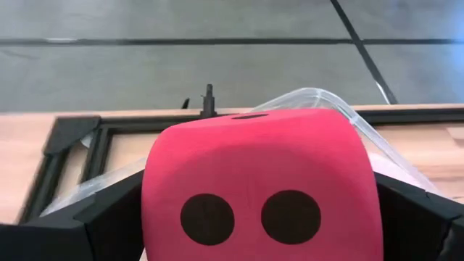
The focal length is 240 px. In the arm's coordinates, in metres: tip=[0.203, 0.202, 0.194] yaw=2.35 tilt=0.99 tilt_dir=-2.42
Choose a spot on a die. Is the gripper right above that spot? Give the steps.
Die: pixel (260, 189)
Going straight down, the gripper lands at: (255, 173)
Offset right in the image ≈ -0.005 m (measured parallel to the ground, though from here the point appears right of the landing spot)
Offset up in the image ≈ -0.022 m
Image right, in the arm's axes = (cos(yaw), sin(yaw)) = (cos(2.35), sin(2.35)) = (-0.703, 0.711)
Image up, in the arm's axes = (-sin(yaw), cos(yaw)) = (-0.711, -0.703)
Move = offset right · image right + offset up · image up = -0.005 · (-0.703, 0.711) + (-0.022) · (-0.711, -0.703) = (0.019, 0.012) m
Goal = tip + move = (0.203, 0.202) + (0.019, 0.012) = (0.222, 0.214) m
Distance to move = √(0.019² + 0.012²) = 0.022 m
Lined up (within 0.02 m)? 0.022 ≥ 0.02, so no
